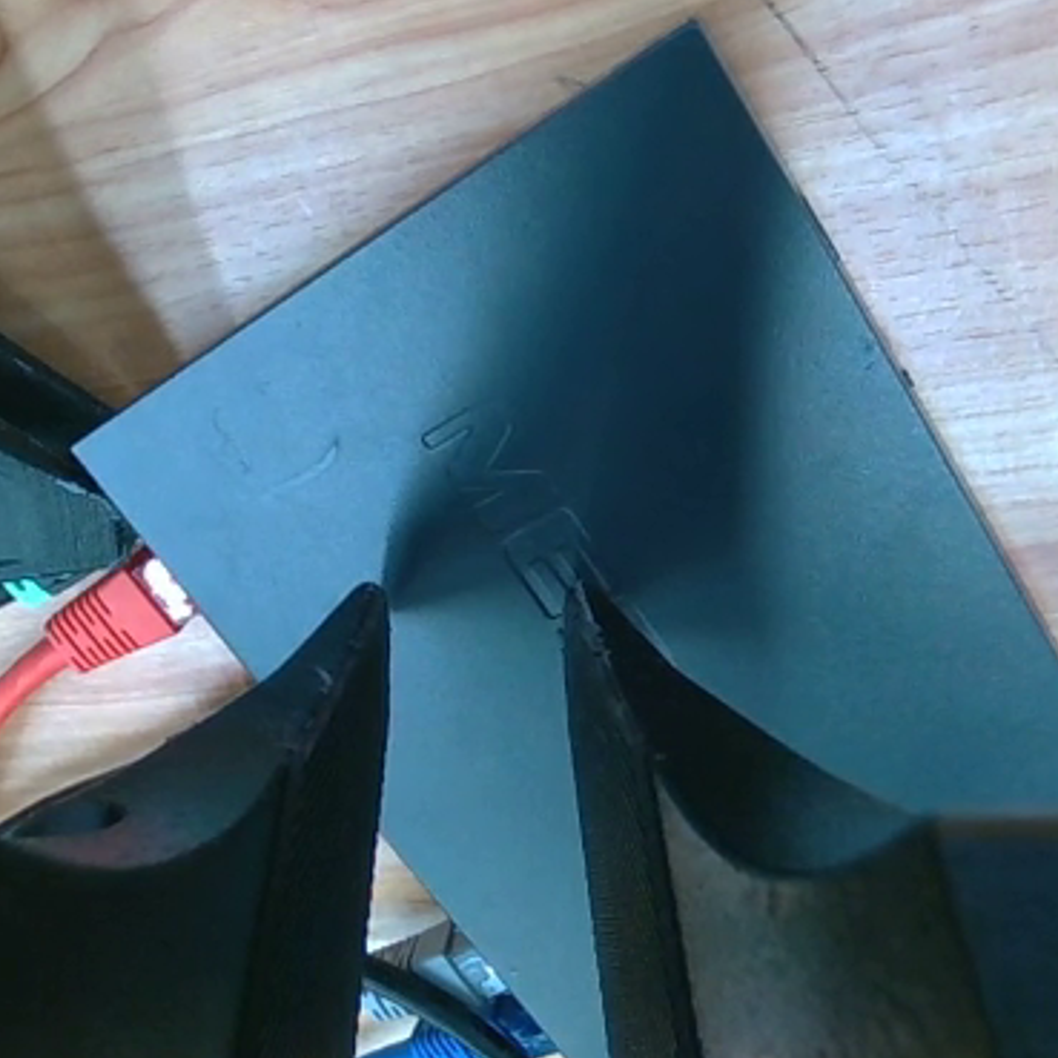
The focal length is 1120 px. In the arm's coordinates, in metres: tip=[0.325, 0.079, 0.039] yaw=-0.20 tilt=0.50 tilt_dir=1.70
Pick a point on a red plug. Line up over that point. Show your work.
Red plug: at (118, 615)
Going straight down, the gripper lands at: (482, 612)
Gap right in the picture ≈ -0.059 m
Gap up in the picture ≈ -0.011 m
Picture right, in the arm's axes = (cos(yaw), sin(yaw)) = (cos(-0.20), sin(-0.20)) = (0.980, -0.199)
Picture up, in the arm's axes = (-sin(yaw), cos(yaw)) = (0.199, 0.980)
Move = gap right · picture right + gap up · picture up = -0.059 · (0.980, -0.199) + (-0.011) · (0.199, 0.980) = (-0.060, 0.001) m
New position = tip + move = (0.325, 0.079) + (-0.060, 0.001) = (0.265, 0.080) m
Length of the move = √((-0.060)² + 0.001²) = 0.060 m
Lined up to begin with (within 0.02 m)? 0.060 ≥ 0.02, so no
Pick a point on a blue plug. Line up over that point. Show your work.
Blue plug: at (417, 1056)
Going straight down, the gripper lands at: (482, 612)
Gap right in the picture ≈ -0.015 m
Gap up in the picture ≈ -0.106 m
Picture right, in the arm's axes = (cos(yaw), sin(yaw)) = (cos(-0.20), sin(-0.20)) = (0.980, -0.199)
Picture up, in the arm's axes = (-sin(yaw), cos(yaw)) = (0.199, 0.980)
Move = gap right · picture right + gap up · picture up = -0.015 · (0.980, -0.199) + (-0.106) · (0.199, 0.980) = (-0.036, -0.101) m
New position = tip + move = (0.325, 0.079) + (-0.036, -0.101) = (0.289, -0.022) m
Length of the move = √((-0.036)² + (-0.101)²) = 0.107 m
Lined up to begin with (within 0.02 m)? 0.107 ≥ 0.02, so no
